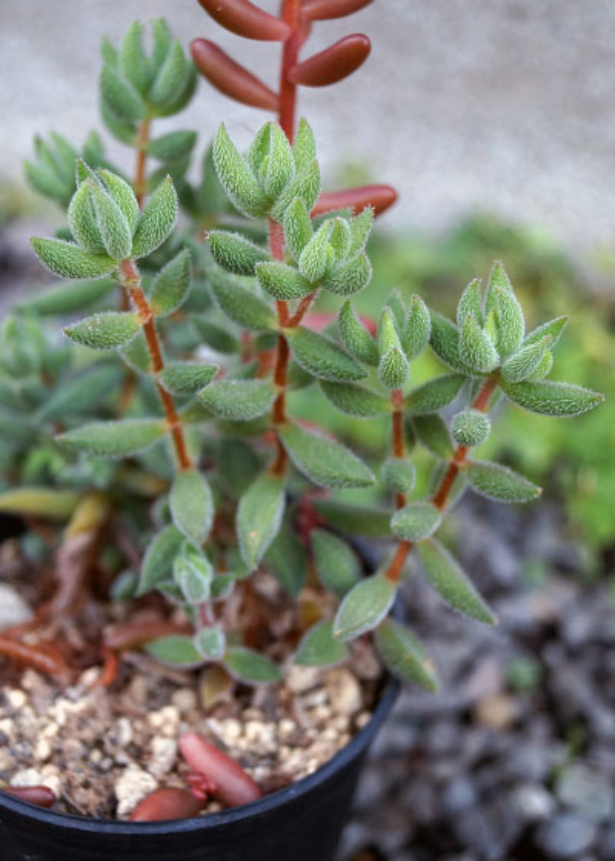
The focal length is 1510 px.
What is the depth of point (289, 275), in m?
0.23
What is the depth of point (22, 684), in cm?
28.2
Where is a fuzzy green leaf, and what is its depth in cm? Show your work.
Pixel: (114, 437)
Edge pixels: (59, 442), (166, 431)
Span in pixels = √((166 − 59)² + (442 − 431)²) = 108 px
True span ≈ 1.9 cm
Depth = focal length × true span / span in pixels = 1510 × 1.9 / 108 = 26.6 cm
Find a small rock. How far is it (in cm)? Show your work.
Pixel: (566, 835)
Edge pixels: (537, 840), (595, 831)
Span in pixels = √((595 − 537)² + (840 − 831)²) = 59 px
True span ≈ 1.4 cm
Depth = focal length × true span / span in pixels = 1510 × 1.4 / 59 = 35.8 cm
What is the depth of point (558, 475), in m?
0.47
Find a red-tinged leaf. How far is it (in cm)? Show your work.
Pixel: (231, 76)
Edge pixels: (191, 45), (275, 109)
Span in pixels = √((275 − 191)² + (109 − 45)²) = 106 px
True span ≈ 1.8 cm
Depth = focal length × true span / span in pixels = 1510 × 1.8 / 106 = 25.6 cm
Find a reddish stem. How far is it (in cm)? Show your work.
Pixel: (154, 357)
Edge pixels: (126, 260), (186, 468)
Span in pixels = √((186 − 126)² + (468 − 260)²) = 216 px
True span ≈ 3.5 cm
Depth = focal length × true span / span in pixels = 1510 × 3.5 / 216 = 24.5 cm
